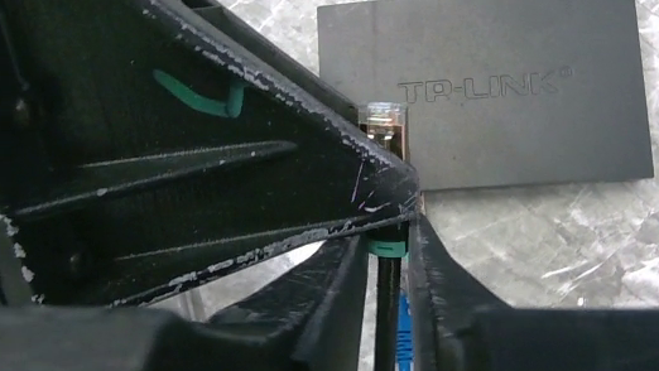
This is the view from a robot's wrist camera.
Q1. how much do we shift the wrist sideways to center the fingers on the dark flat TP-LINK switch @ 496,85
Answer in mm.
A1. 49 to the right

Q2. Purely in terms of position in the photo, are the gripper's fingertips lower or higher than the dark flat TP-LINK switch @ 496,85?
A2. lower

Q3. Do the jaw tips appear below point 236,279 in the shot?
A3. no

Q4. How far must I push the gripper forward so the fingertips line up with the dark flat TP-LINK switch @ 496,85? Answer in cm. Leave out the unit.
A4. 10.4

